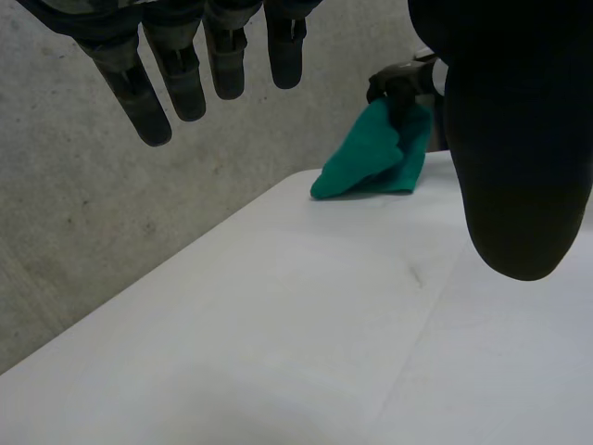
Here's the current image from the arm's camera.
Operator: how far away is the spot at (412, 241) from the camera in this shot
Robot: Approximately 46.6 cm.
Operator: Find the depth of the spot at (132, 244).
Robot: Approximately 67.3 cm.
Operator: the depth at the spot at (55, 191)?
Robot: Approximately 57.9 cm.
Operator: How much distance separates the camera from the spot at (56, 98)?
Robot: Approximately 58.0 cm.
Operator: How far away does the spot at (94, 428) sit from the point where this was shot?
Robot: Approximately 34.9 cm.
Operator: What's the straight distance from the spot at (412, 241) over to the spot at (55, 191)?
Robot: Approximately 55.4 cm.
